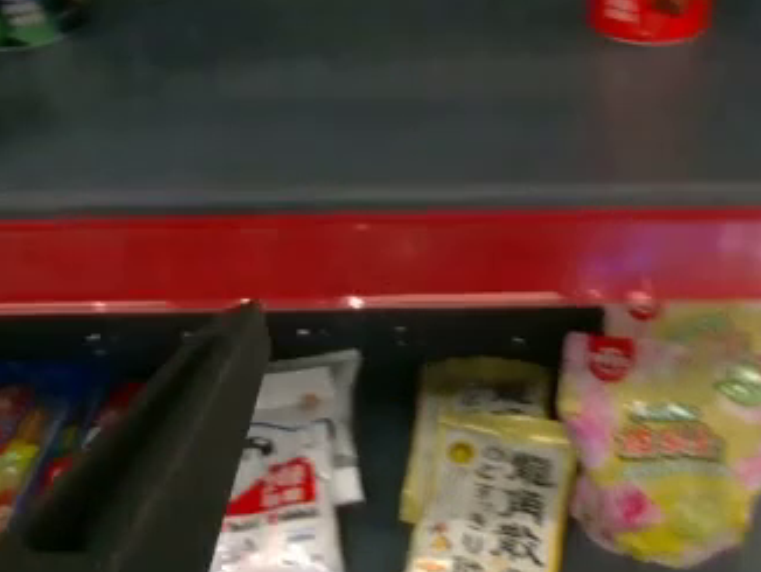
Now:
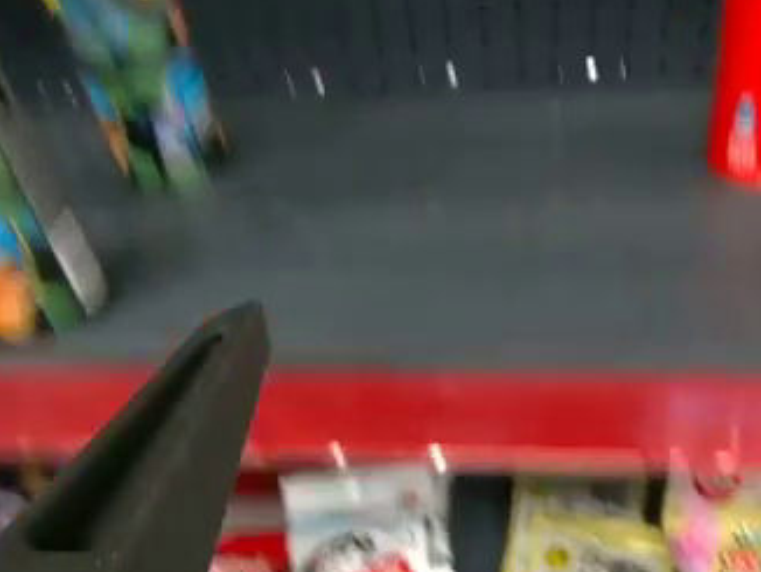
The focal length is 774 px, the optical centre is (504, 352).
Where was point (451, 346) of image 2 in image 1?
[321, 187]
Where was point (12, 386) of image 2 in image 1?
out of view
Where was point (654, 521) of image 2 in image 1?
[554, 413]
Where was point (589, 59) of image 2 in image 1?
out of view
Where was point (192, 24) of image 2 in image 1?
out of view
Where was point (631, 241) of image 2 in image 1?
[511, 92]
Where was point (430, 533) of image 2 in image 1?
[333, 435]
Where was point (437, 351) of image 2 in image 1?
[306, 191]
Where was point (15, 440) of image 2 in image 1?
out of view
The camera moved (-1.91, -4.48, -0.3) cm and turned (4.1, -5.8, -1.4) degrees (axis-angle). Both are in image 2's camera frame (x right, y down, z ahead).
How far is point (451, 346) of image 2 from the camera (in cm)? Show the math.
Match in image 1: (321, 187)
Lens distortion: small
Without the rotation = (321, 187) rotated by (-4.1, 5.8, 1.4) degrees = (407, 243)
Shift in y = 243 − 346 = -103 px
Pixels from centre = 243 − 352 = -109 px
Depth = (focal length × move down − pixels from centre × move ahead) / shift = (774 × (-4.48) − (-109) × (-0.3)) / (-103) = (-3467.52 − 32.7) / (-103) = -3500.22 / (-103) = 34.0 cm
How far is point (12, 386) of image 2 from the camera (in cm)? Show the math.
Match in image 1: out of view, so can't triangulate
Depth ≈ 34.5 cm
